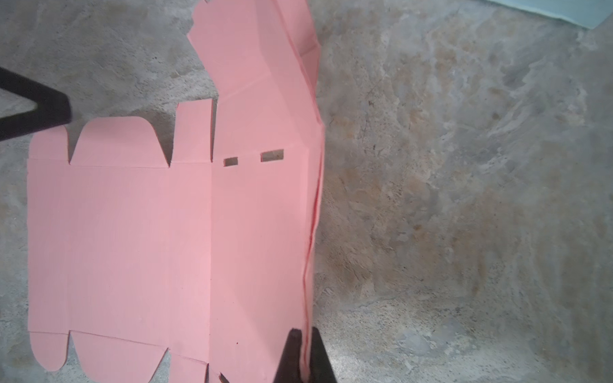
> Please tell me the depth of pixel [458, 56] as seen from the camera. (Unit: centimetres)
The camera is 18.7 cm from pixel [458, 56].
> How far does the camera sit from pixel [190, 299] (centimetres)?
Somewhere near 16.3 cm.
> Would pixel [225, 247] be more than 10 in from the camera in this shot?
Nope.
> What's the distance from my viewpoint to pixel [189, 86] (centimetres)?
Pixel [189, 86] sits about 21.1 cm away.
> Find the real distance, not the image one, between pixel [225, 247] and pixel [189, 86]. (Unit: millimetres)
It's about 147 mm.
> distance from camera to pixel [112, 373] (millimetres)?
Roughly 178 mm.
